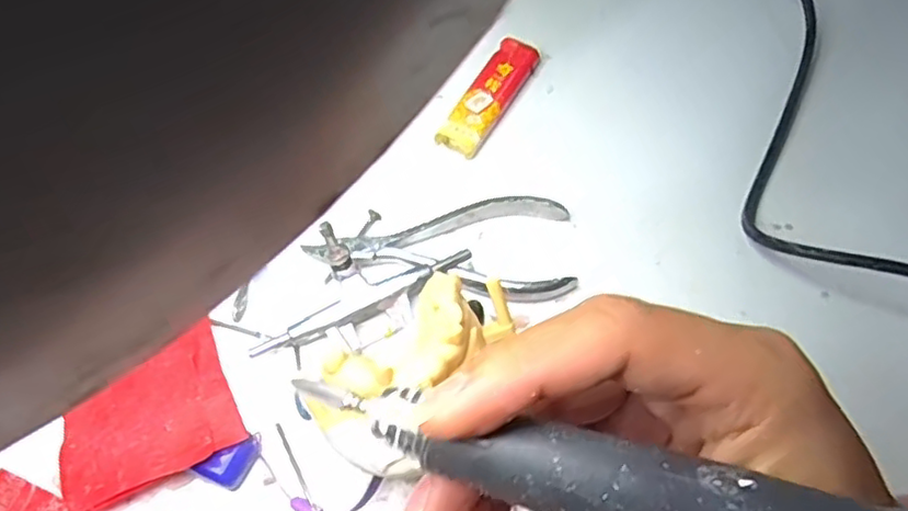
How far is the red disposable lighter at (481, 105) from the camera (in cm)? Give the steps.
Endpoints: (525, 42), (450, 150)
Physical size ~ 6.8 cm
Size in the image = sqrt((525 - 450)**2 + (150 - 42)**2) = 131 px
Focal length ~ 690 px
Distance = focal length * physical size / size in the image = 690 * 6.8 / 131 = 35.8 cm
